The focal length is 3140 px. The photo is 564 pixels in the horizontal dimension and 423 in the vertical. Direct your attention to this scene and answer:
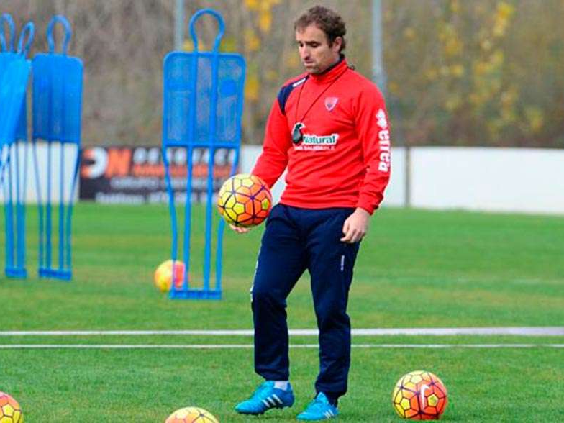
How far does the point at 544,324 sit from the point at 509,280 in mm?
9463

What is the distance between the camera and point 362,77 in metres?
16.9

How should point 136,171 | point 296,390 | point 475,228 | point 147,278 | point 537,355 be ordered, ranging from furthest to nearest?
point 136,171 > point 475,228 > point 147,278 > point 537,355 > point 296,390

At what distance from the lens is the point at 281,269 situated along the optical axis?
54.7 ft

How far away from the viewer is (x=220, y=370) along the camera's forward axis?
65.8 feet

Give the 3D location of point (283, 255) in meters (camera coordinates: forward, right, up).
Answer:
(16.70, 0.01, -0.23)

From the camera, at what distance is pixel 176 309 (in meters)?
27.8

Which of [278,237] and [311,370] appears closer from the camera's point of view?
[278,237]

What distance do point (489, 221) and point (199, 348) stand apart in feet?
123

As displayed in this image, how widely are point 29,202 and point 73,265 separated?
107ft

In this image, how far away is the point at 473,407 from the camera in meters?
17.4

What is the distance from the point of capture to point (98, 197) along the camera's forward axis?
234ft

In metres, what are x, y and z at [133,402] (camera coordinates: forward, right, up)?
(17.37, -0.82, -1.06)

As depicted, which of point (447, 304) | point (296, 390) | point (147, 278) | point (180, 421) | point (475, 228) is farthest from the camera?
point (475, 228)

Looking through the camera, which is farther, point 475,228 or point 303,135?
point 475,228

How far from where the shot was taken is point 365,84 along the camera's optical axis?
16.5 m

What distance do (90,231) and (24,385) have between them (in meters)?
32.7

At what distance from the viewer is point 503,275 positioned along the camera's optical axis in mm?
36752

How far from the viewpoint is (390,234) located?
5159cm

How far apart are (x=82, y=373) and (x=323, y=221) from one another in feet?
11.3

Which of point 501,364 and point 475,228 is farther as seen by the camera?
point 475,228

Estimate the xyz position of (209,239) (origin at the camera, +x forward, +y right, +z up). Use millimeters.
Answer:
(30593, -704, -277)

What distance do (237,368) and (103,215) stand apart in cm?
4074
